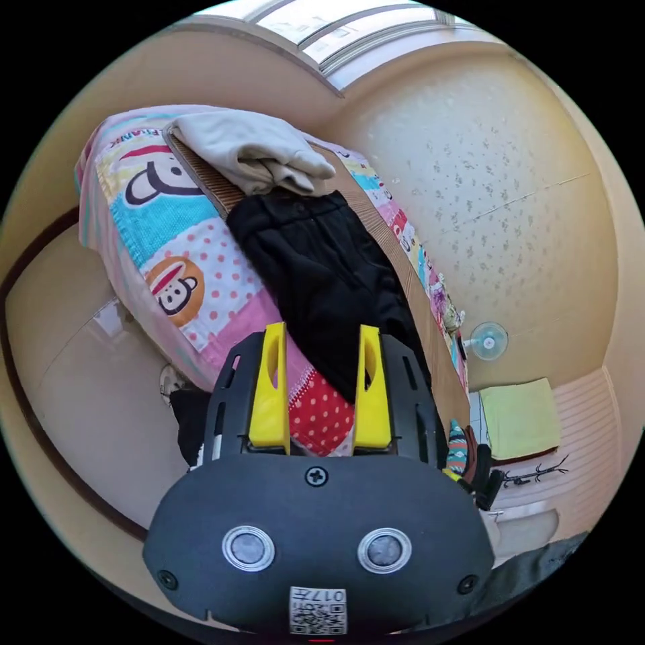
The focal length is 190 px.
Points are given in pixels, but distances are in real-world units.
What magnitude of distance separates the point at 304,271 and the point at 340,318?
3.60 inches

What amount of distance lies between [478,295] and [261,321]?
7.288 ft

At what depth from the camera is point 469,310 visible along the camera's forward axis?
1.757m

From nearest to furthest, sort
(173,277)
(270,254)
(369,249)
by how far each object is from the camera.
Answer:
(173,277)
(270,254)
(369,249)

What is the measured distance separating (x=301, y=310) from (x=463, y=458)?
109.3cm

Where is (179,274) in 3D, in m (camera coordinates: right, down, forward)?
(-0.186, -0.071, 0.194)

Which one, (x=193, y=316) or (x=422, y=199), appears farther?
(x=422, y=199)

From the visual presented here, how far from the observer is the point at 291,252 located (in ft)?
0.913

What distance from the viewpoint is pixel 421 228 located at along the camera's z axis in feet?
5.024

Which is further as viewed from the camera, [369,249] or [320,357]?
[369,249]

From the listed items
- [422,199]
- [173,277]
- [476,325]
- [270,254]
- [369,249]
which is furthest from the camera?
[476,325]

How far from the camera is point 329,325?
0.295m

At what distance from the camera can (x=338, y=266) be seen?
386 millimetres

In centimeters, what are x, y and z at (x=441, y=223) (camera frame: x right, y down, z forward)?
(107.7, -99.5, 141.3)

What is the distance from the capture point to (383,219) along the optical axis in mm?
938

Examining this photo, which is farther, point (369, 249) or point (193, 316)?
point (369, 249)

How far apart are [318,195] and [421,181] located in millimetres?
1534

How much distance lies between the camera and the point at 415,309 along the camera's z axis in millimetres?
803

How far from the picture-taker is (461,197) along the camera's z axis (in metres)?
1.183

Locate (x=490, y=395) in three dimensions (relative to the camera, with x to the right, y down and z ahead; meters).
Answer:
(2.323, 0.915, 2.005)

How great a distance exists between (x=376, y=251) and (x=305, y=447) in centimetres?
57.9

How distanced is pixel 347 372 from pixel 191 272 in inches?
10.94

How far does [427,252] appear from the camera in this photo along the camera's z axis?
1644mm
